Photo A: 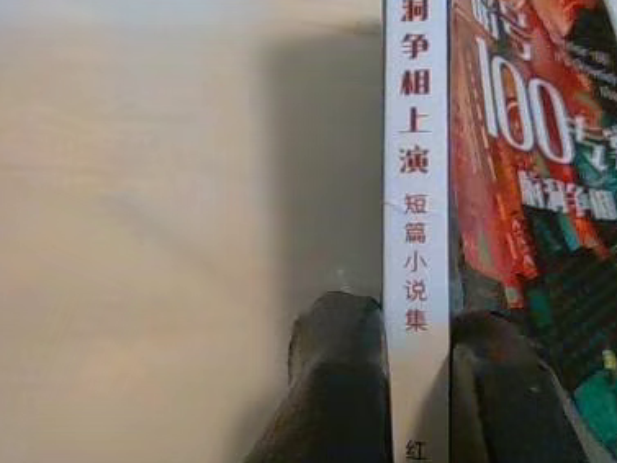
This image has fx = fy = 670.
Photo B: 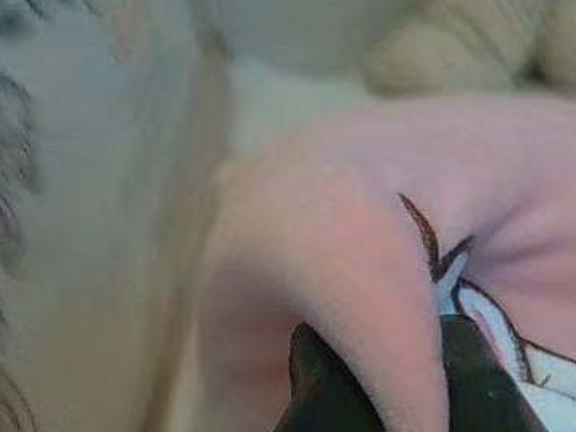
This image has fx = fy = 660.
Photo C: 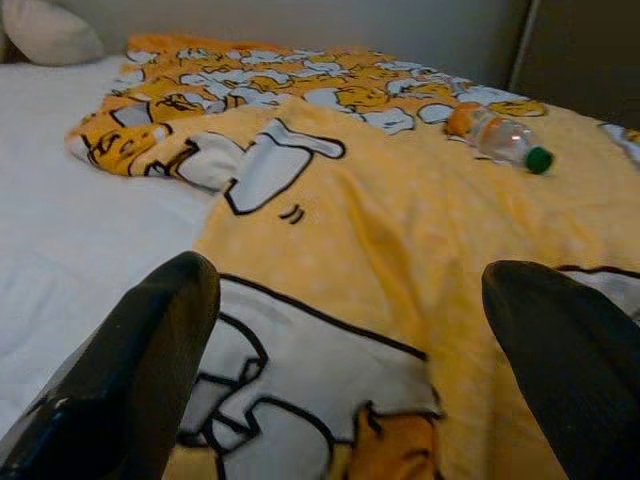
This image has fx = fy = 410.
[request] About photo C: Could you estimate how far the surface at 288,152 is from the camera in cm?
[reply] 41.2 cm
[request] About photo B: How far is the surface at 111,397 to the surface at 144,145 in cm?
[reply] 23.2 cm
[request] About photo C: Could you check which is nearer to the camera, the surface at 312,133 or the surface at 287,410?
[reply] the surface at 287,410
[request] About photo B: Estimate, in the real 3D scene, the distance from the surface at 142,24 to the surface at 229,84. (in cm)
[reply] 38.3 cm
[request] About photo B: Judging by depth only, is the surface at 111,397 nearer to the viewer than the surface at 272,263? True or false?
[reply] false
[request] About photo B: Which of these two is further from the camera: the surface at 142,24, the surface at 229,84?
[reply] the surface at 229,84
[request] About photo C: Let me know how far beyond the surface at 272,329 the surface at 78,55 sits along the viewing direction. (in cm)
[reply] 71.4 cm
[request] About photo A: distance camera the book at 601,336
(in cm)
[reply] 14.7 cm
